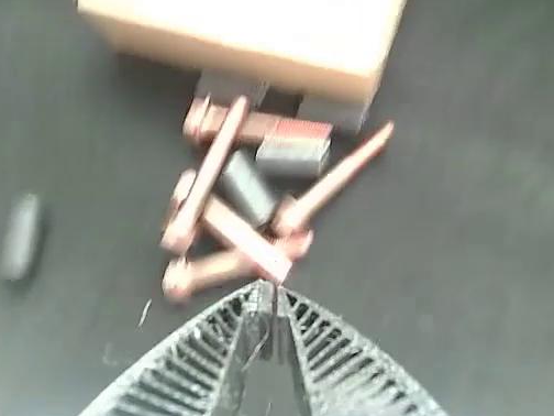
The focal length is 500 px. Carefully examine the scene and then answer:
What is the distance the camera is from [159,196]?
276 mm

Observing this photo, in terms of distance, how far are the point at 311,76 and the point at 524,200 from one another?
0.415ft

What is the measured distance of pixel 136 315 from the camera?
0.873 feet

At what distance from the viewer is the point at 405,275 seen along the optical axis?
25.6cm

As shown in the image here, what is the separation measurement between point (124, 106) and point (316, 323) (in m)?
0.22

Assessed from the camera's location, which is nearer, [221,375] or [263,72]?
[221,375]

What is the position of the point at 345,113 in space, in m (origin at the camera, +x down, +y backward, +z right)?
(-0.051, -0.269, 0.037)

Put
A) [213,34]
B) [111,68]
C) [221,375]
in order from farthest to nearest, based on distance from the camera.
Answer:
[111,68] → [213,34] → [221,375]

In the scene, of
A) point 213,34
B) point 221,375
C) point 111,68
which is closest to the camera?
point 221,375

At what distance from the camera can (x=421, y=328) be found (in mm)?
251

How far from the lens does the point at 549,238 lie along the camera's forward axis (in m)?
0.25

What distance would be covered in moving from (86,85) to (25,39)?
0.05 m

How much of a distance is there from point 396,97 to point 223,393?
0.21 metres

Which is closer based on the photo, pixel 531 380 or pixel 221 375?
pixel 221 375

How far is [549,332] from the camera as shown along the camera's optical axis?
0.805 ft

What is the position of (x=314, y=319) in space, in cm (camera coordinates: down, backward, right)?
(2.6, -11.4, 0.9)

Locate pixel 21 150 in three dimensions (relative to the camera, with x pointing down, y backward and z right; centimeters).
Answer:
(-3.3, -28.9, -14.5)

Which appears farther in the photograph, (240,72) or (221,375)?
(240,72)

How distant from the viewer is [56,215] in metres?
0.28

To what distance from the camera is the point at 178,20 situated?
0.24 meters

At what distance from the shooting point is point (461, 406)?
0.24 meters

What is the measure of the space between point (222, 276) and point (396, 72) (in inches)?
5.71

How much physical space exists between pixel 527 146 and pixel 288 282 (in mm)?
143
